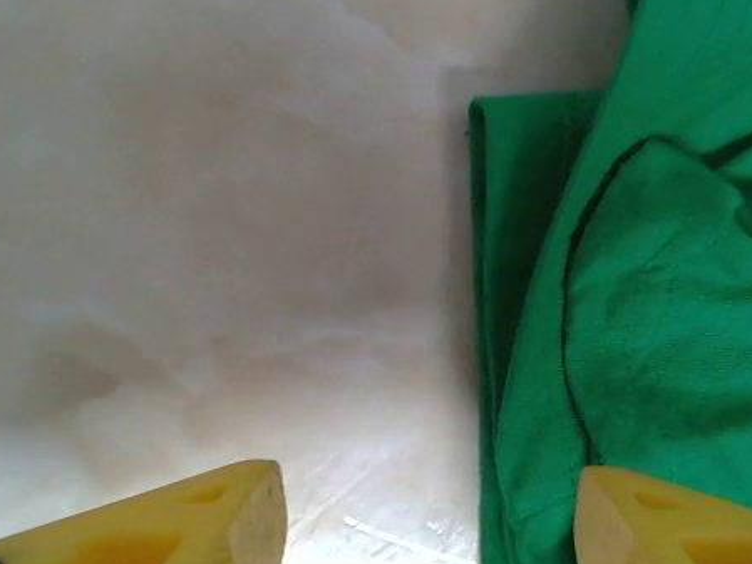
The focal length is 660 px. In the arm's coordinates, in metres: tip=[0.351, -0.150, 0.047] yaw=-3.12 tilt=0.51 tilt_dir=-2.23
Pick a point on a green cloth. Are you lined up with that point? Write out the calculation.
Green cloth: pixel (726, 241)
Where the gripper would land: (375, 428)
Offset right in the image: about 0.065 m
Offset up in the image: about 0.036 m
Image right, in the arm's axes = (cos(yaw), sin(yaw)) = (cos(-3.12), sin(-3.12)) = (-1.000, -0.022)
Image up, in the arm's axes = (-sin(yaw), cos(yaw)) = (0.022, -1.000)
Move = offset right * image right + offset up * image up = 0.065 * (-1.000, -0.022) + 0.036 * (0.022, -1.000) = (-0.064, -0.037) m
New position = tip + move = (0.351, -0.150) + (-0.064, -0.037) = (0.287, -0.187) m
Length of the move = sqrt((-0.064)^2 + (-0.037)^2) = 0.074 m
Lined up (within 0.02 m)? 0.074 >= 0.02, so no
